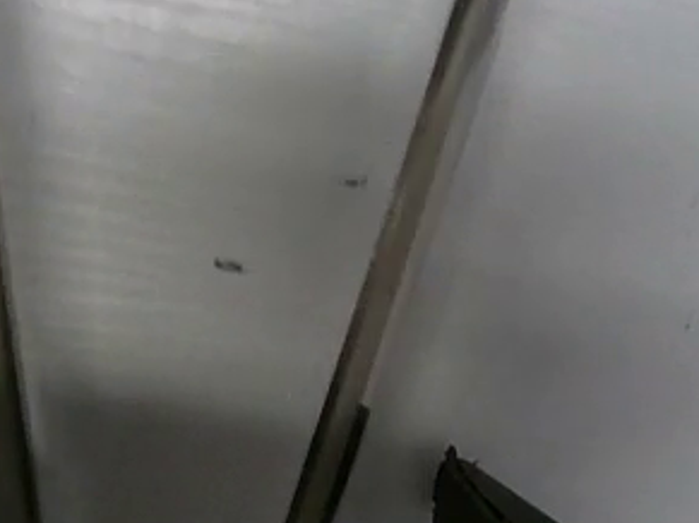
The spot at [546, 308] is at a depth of 14 cm.
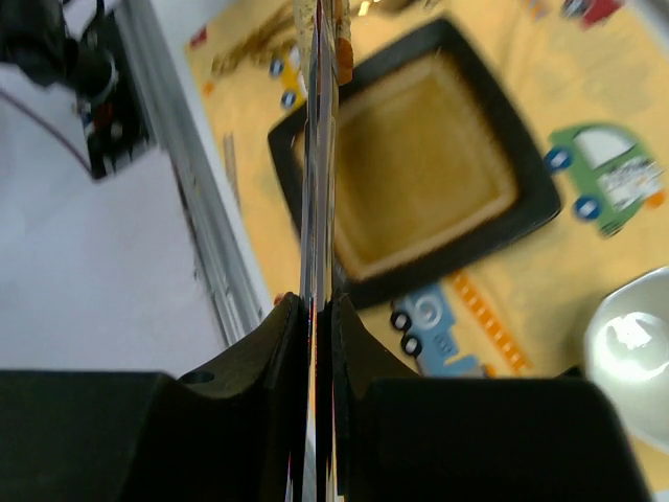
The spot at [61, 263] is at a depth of 52 cm.
